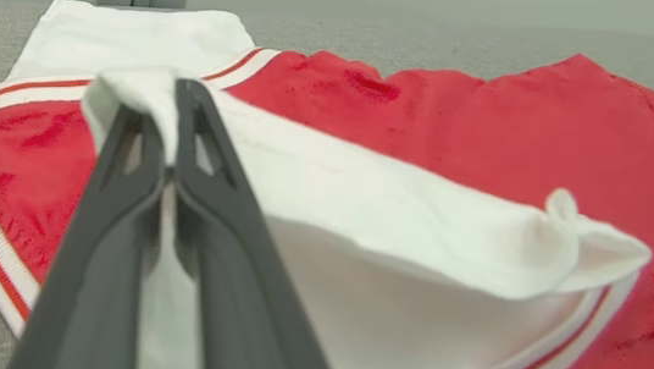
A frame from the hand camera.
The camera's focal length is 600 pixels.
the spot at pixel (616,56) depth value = 55.6 centimetres
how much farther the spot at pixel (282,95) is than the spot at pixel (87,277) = 23.2 centimetres
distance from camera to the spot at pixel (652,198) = 36.5 centimetres
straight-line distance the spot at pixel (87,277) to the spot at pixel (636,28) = 119.0 centimetres
